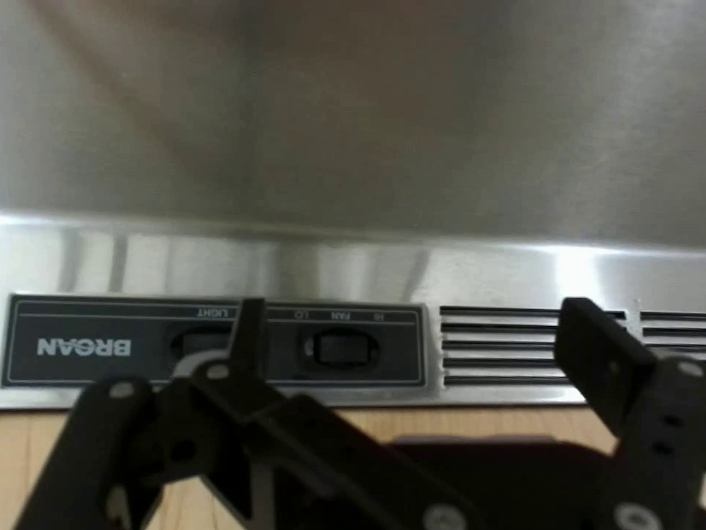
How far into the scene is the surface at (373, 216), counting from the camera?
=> Approx. 19.9 centimeters
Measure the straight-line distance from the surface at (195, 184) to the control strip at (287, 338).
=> Approx. 6.3 centimeters
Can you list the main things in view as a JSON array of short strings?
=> ["stainless steel range hood", "dark control panel", "rocker switches", "vent slots", "light wooden surface", "black gripper"]
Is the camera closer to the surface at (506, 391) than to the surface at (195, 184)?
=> No
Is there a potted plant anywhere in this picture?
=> No, there is no potted plant in view.
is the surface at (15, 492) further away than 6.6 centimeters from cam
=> Yes
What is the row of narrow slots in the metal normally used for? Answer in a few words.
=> Letting air through.
